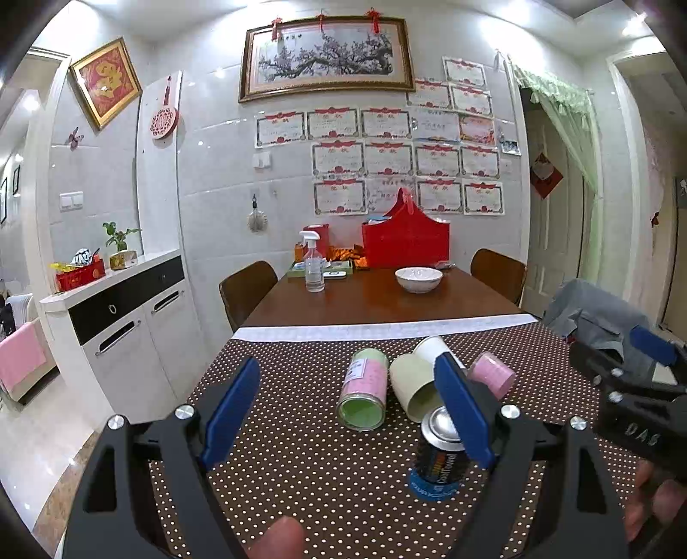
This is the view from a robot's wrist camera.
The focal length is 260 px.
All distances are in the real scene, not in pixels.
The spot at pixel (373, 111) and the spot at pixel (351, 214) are 58.9 cm apart.
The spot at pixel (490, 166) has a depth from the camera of 124.7 cm.
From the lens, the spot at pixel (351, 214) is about 134.8 cm away.
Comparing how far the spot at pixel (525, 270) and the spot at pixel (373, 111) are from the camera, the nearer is the spot at pixel (525, 270).
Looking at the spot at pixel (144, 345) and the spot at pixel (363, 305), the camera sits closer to the spot at pixel (363, 305).
